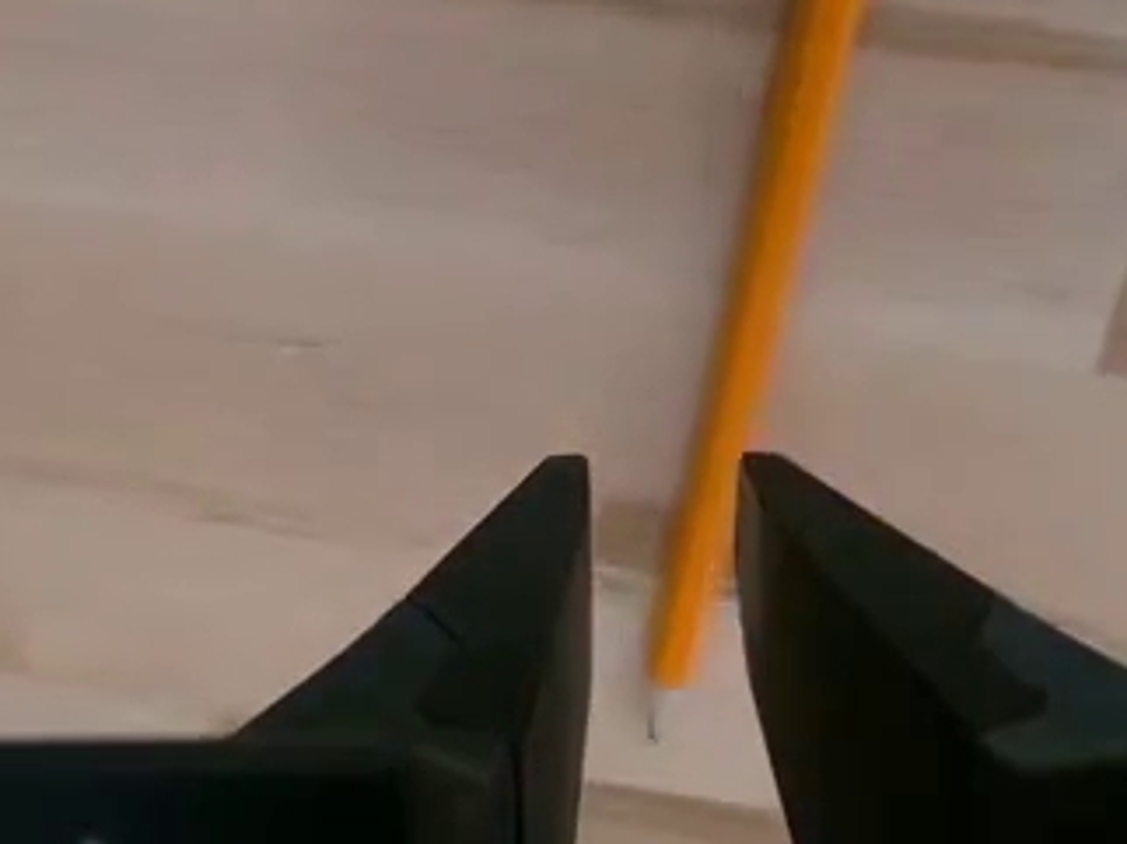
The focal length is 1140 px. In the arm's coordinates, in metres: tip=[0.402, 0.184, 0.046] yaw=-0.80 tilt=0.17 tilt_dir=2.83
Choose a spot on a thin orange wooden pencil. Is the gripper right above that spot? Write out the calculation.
Thin orange wooden pencil: at (789, 131)
Going straight down, the gripper lands at: (702, 288)
Offset right in the image ≈ 0.010 m
Offset up in the image ≈ 0.023 m
Image right, in the arm's axes = (cos(yaw), sin(yaw)) = (cos(-0.80), sin(-0.80)) = (0.697, -0.717)
Image up, in the arm's axes = (-sin(yaw), cos(yaw)) = (0.717, 0.697)
Move = offset right × image right + offset up × image up = 0.010 × (0.697, -0.717) + 0.023 × (0.717, 0.697) = (0.023, 0.009) m
New position = tip + move = (0.402, 0.184) + (0.023, 0.009) = (0.425, 0.193) m
Distance to move = √(0.023² + 0.009²) = 0.025 m
Lined up (within 0.02 m)? 0.025 ≥ 0.02, so no
